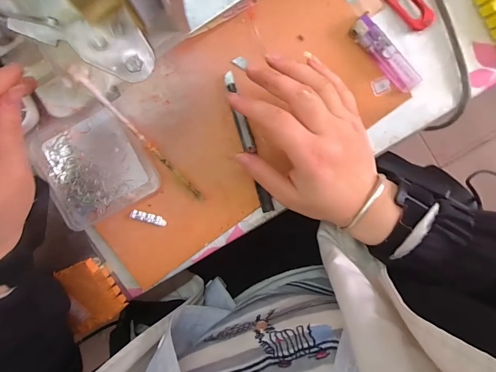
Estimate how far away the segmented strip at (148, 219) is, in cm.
31.4
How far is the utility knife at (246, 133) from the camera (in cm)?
29.9
